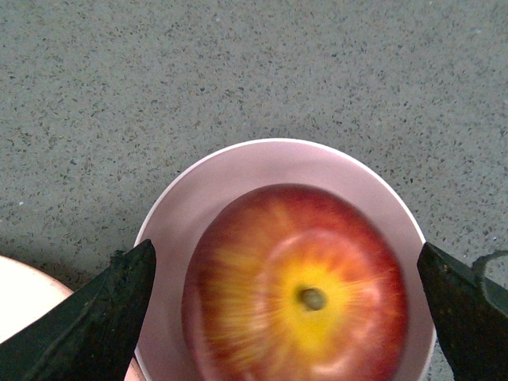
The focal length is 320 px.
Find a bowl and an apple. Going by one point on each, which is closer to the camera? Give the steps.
Bowl: at (248, 166), depth ≈ 14.5 cm
Apple: at (295, 291), depth ≈ 8.9 cm
Depths: 8.9 < 14.5
Closer: apple
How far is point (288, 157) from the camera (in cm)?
14.3
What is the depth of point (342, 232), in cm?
9.6
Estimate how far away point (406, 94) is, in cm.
20.7
